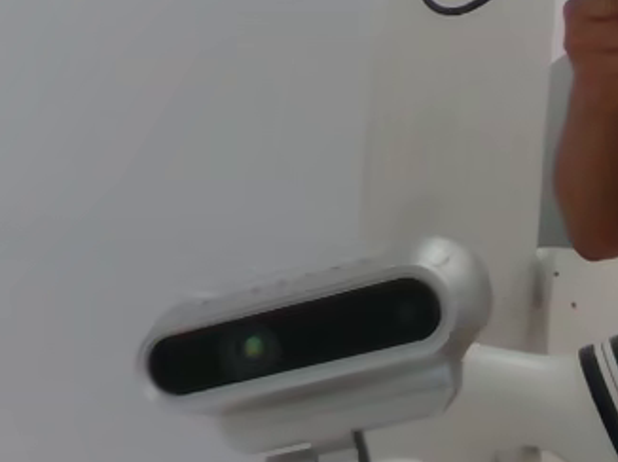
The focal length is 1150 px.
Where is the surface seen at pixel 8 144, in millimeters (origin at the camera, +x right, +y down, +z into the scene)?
(-175, -50, 662)

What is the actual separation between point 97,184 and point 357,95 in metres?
0.16

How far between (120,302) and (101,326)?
1.8 cm

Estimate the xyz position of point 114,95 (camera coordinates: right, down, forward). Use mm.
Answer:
(-114, -79, 666)

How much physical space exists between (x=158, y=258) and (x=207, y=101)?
0.317 ft

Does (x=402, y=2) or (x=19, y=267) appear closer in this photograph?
(x=19, y=267)

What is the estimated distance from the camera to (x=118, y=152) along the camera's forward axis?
0.67m

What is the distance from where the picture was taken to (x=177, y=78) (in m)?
0.67

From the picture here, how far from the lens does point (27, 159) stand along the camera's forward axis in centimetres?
66.4

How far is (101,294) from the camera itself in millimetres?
670

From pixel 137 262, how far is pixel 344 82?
161mm

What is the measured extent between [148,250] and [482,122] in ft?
2.91

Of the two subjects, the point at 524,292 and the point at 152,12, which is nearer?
the point at 152,12

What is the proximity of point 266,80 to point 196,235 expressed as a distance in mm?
100

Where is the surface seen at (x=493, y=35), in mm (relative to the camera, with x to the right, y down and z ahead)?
(236, -252, 1488)

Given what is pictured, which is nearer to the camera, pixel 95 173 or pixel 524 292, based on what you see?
pixel 95 173

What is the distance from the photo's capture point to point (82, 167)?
66.6 centimetres

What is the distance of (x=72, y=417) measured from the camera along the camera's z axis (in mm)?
673

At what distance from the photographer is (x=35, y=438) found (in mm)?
672

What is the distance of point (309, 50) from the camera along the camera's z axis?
0.68 m

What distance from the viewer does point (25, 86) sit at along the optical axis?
662 millimetres
